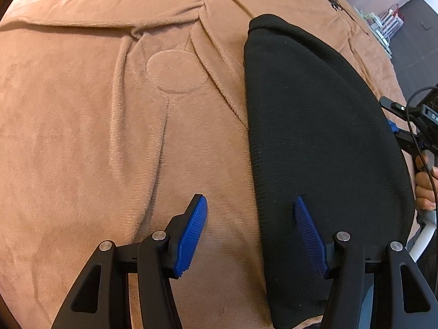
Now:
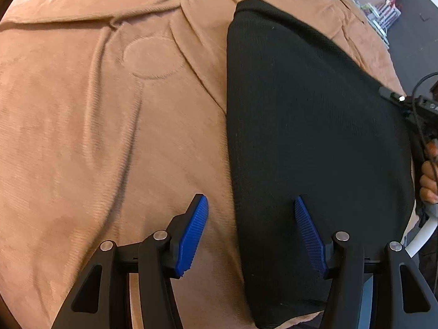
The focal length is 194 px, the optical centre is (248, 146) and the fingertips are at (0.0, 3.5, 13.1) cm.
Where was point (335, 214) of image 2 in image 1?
[340, 216]
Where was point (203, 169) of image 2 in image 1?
[228, 184]
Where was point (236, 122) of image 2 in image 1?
[255, 136]
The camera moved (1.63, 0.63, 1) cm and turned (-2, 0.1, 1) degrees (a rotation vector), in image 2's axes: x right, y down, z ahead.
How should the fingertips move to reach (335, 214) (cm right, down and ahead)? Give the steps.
In image 1: (340, 216)
Lens distortion: too large to triangulate
Depth ≈ 14.8 cm
Right of the camera ≈ 7.5 cm
Down from the camera ≈ 5.9 cm
Offset = (right, down, depth) - fingertips = (7.5, 5.9, 14.8) - (0.0, 3.5, 13.1) = (7.5, 2.4, 1.7) cm
Would closing now pinch that exact spot? no
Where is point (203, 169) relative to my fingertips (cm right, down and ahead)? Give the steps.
In image 1: (228, 184)
Lens distortion: small
Corrected for the turn = (228, 184) rotated by (2, -0.1, -1) degrees = (228, 177)
Parallax in x = 228 - 203 = 25 px
Pixels from centre = 228 - 248 = -20 px
Depth = (focal length × move right - pixels from centre × move ahead) / parallax = (194 × 1.63 - (-20) × 1) / 25 = (316.22 - (-20)) / 25 = 336.22 / 25 = 13.4 cm
Right of the camera = (x - centre x) × depth / focal length = (203 - 248) × 13.4 / 194 = -3.1 cm
Down from the camera = (y - centre y) × depth / focal length = (169 - 146) × 13.4 / 194 = 1.6 cm
Offset = (right, down, depth) - fingertips = (-3.1, 1.6, 13.4) - (0.0, 3.5, 13.1) = (-3.1, -1.9, 0.3) cm
Would closing now pinch that exact spot? maybe
